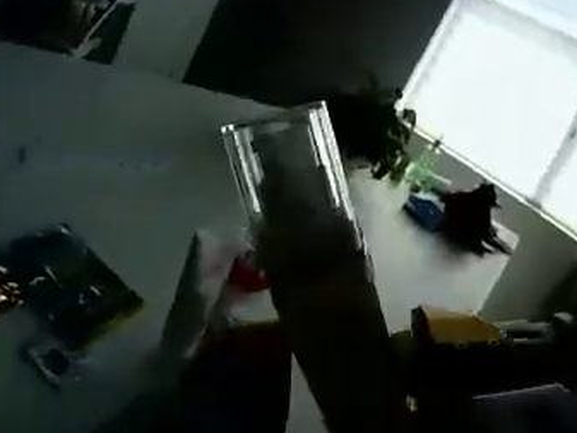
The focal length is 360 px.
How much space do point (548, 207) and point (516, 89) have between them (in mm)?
833

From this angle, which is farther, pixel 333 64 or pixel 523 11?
pixel 333 64

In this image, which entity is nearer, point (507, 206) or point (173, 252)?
point (173, 252)

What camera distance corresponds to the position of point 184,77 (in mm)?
3078

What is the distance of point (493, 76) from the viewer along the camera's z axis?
80.64 inches

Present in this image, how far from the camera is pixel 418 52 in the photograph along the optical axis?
90.36 inches

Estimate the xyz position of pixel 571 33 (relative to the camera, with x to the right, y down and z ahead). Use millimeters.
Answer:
(1879, -1152, 1638)

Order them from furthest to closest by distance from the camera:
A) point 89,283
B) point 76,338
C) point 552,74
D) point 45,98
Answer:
point 552,74
point 45,98
point 89,283
point 76,338

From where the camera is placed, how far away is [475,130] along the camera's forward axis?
2189 millimetres

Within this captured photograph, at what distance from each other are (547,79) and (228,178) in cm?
222.2

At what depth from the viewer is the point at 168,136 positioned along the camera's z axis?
82.5 centimetres

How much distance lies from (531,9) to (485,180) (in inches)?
51.00

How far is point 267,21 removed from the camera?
302.4cm

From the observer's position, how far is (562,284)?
1781 mm

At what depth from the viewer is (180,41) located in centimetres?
278.9

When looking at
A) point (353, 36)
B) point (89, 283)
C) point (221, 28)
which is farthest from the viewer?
point (221, 28)

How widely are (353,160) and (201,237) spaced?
0.862 m

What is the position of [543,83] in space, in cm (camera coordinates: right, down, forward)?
(167.2, -82.0, 183.0)

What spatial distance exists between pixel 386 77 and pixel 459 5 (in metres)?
0.816

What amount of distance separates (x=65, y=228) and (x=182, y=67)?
2967 millimetres

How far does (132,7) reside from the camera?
2285 mm

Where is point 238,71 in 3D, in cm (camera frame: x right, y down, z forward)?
(-50.9, -137.6, 327.8)

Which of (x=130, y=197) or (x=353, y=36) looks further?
(x=353, y=36)
